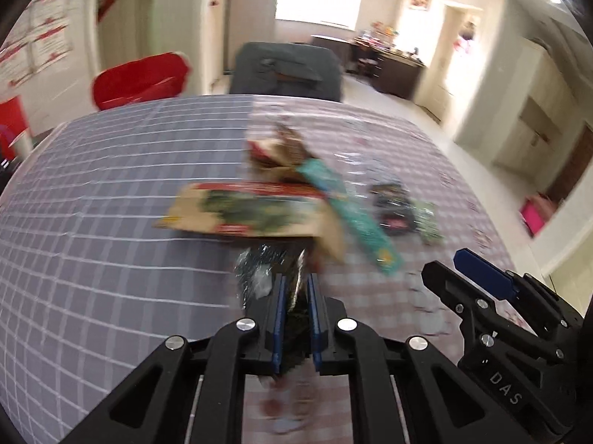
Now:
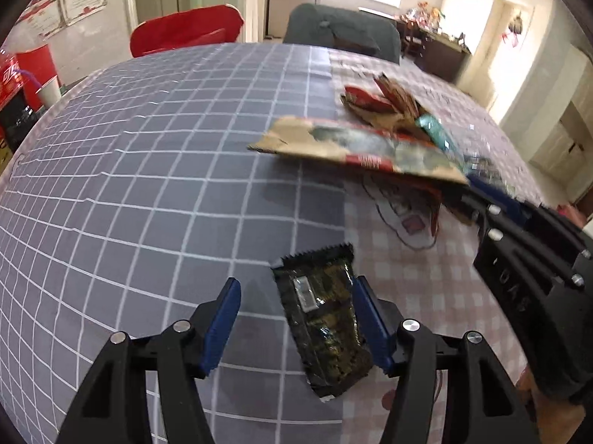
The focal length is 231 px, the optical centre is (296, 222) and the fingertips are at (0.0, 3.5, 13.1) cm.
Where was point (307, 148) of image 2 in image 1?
[193, 221]
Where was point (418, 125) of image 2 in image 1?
[301, 174]
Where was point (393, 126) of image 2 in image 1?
[279, 179]
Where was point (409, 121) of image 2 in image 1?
[293, 172]
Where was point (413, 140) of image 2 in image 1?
[292, 192]
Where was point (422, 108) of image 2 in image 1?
[310, 154]
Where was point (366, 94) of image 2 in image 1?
[259, 149]
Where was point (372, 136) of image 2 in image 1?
[250, 198]
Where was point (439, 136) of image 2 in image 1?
[317, 179]
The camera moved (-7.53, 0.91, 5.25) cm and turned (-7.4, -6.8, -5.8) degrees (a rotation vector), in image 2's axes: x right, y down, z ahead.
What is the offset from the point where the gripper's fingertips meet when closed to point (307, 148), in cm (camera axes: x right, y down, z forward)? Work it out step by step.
In image 1: (193, 221)
Lens distortion: too large to triangulate
Estimated depth ≈ 15.7 cm
Right of the camera ≈ 0.8 cm
Down from the camera ≈ -5.3 cm
Offset = (right, down, depth) - fingertips = (0.8, -5.3, 15.7) - (0.0, 3.5, 13.1) = (0.8, -8.8, 2.6) cm
If I closed now, would that point be between the fingertips? no
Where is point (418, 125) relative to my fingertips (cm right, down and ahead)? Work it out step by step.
In image 1: (301, 174)
Lens distortion: too large to triangulate
Estimated depth ≈ 17.9 cm
Right of the camera ≈ 11.4 cm
Down from the camera ≈ -9.0 cm
Offset = (right, down, depth) - fingertips = (11.4, -9.0, 17.9) - (0.0, 3.5, 13.1) = (11.4, -12.5, 4.8) cm
If I closed now, would that point be between the fingertips? no
